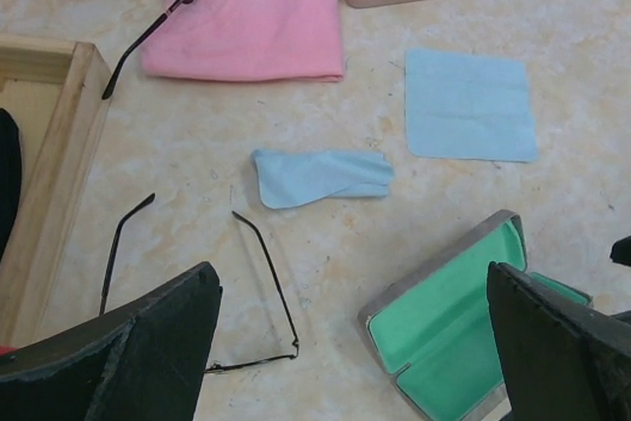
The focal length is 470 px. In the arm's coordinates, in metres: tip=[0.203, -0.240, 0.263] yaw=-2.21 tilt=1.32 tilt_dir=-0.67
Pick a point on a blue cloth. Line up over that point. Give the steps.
Blue cloth: at (468, 107)
Going straight down, the gripper lands at: (324, 373)
Offset right in the picture ≈ 0.142 m
Offset up in the picture ≈ 0.266 m
Picture right, in the arm's axes = (cos(yaw), sin(yaw)) = (cos(-2.21), sin(-2.21)) = (-0.597, -0.803)
Picture up, in the arm's axes = (-sin(yaw), cos(yaw)) = (0.803, -0.597)
Move = offset right × picture right + offset up × picture up = 0.142 × (-0.597, -0.803) + 0.266 × (0.803, -0.597) = (0.129, -0.273) m
Goal = tip + move = (0.203, -0.240) + (0.129, -0.273) = (0.332, -0.513) m
Distance to move = √(0.129² + (-0.273)²) = 0.302 m
Lined up before the move (within 0.02 m)? 0.302 ≥ 0.02, so no
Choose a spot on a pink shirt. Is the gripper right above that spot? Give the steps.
Pink shirt: at (261, 20)
Going straight down, the gripper lands at: (324, 373)
Offset right in the picture ≈ -0.076 m
Offset up in the picture ≈ 0.339 m
Picture right, in the arm's axes = (cos(yaw), sin(yaw)) = (cos(-2.21), sin(-2.21)) = (-0.597, -0.803)
Picture up, in the arm's axes = (-sin(yaw), cos(yaw)) = (0.803, -0.597)
Move = offset right × picture right + offset up × picture up = -0.076 × (-0.597, -0.803) + 0.339 × (0.803, -0.597) = (0.318, -0.141) m
Goal = tip + move = (0.203, -0.240) + (0.318, -0.141) = (0.521, -0.381) m
Distance to move = √(0.318² + (-0.141)²) = 0.348 m
Lined up (within 0.02 m)? 0.348 ≥ 0.02, so no
